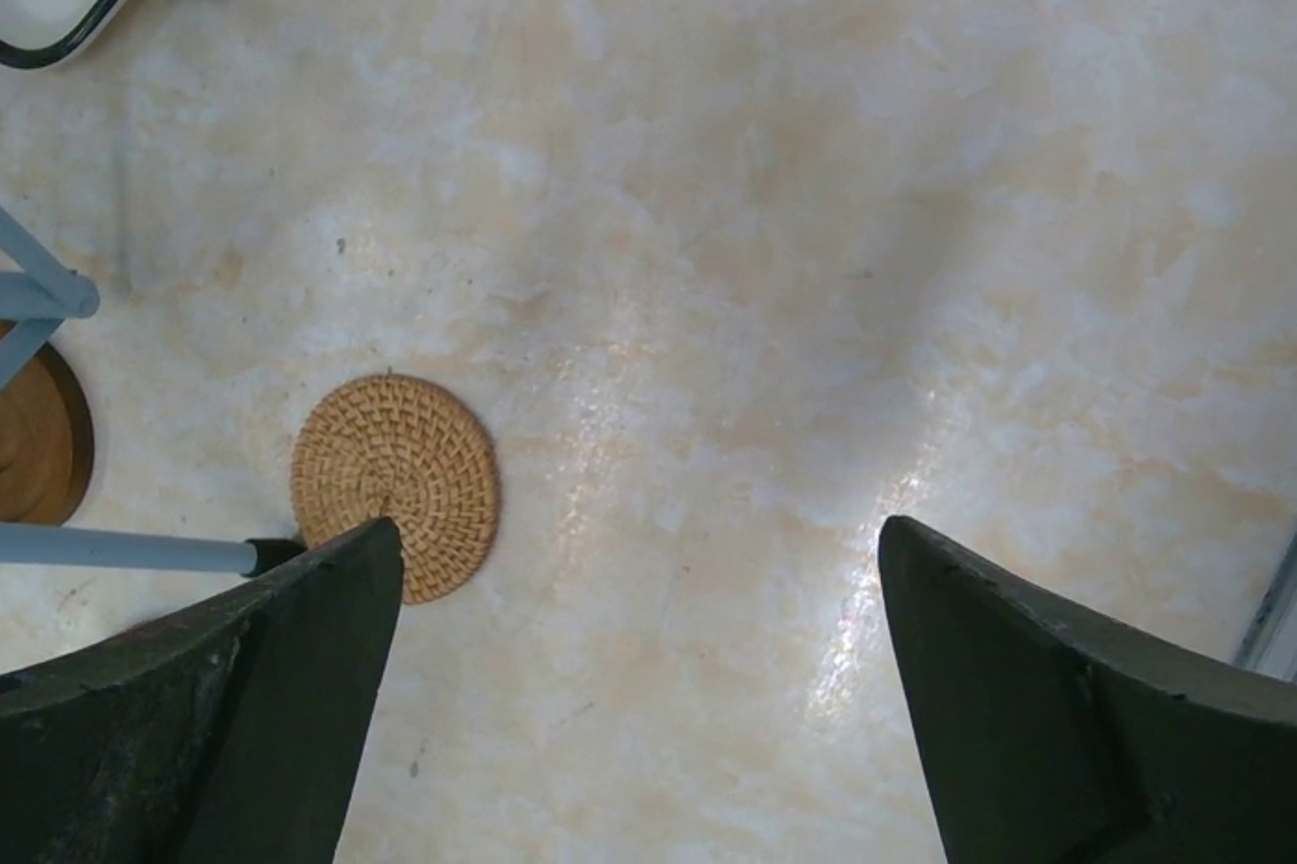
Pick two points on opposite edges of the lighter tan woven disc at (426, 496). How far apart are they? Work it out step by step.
Real span ≈ 9.7 cm
Edge pixels: (306, 424), (493, 537)
Apparent span = √((493 - 306)² + (537 - 424)²) = 218 px
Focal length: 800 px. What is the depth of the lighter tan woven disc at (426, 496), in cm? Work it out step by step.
Depth = focal length × real span / apparent span = 800 × 9.7 / 218 = 35.6 cm
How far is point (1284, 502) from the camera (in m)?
0.27
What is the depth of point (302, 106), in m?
0.33
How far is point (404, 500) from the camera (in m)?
0.34
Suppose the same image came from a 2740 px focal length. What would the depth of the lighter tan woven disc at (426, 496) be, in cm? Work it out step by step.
Depth = focal length × real span / apparent span = 2740 × 9.7 / 218 = 121.9 cm
